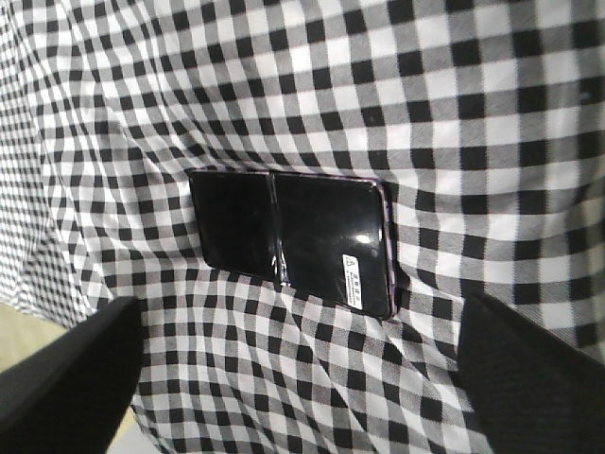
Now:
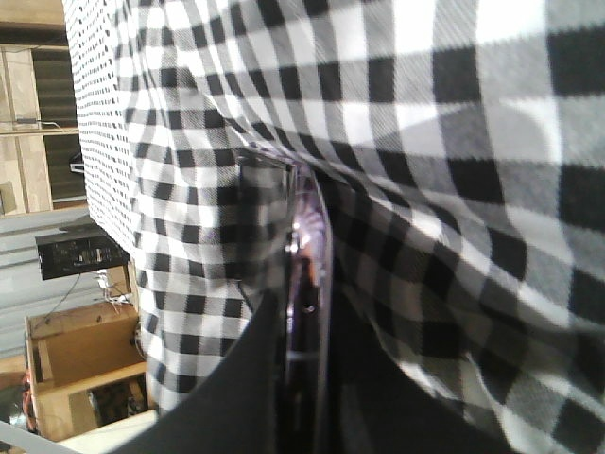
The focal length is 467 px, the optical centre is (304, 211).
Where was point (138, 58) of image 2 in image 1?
[65, 114]
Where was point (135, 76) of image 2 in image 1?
[60, 127]
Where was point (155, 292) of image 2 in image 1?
[105, 277]
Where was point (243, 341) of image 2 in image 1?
on the gripper
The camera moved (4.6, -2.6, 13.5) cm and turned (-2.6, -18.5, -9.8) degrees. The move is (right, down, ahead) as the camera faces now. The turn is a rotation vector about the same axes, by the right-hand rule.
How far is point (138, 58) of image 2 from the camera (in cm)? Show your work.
Match in image 1: (65, 114)
Lens distortion: small
Corrected for the turn = (65, 114) rotated by (2.6, 18.5, 9.8) degrees = (250, 78)
Shift in x = 250 - 138 = 112 px
Pixels from centre = 250 - 304 = -54 px
Depth = (focal length · move right - pixels from centre · move ahead) / shift = (467 · 4.6 - (-54) · 13.5) / 112 = (2148.2 - (-729)) / 112 = 2877.2 / 112 = 25.7 cm
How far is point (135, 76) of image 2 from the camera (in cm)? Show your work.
Match in image 1: (60, 127)
Lens distortion: small
Corrected for the turn = (60, 127) rotated by (2.6, 18.5, 9.8) degrees = (245, 90)
Shift in x = 245 - 135 = 110 px
Pixels from centre = 245 - 304 = -59 px
Depth = (focal length · move right - pixels from centre · move ahead) / shift = (467 · 4.6 - (-59) · 13.5) / 110 = (2148.2 - (-796.5)) / 110 = 2944.7 / 110 = 26.8 cm
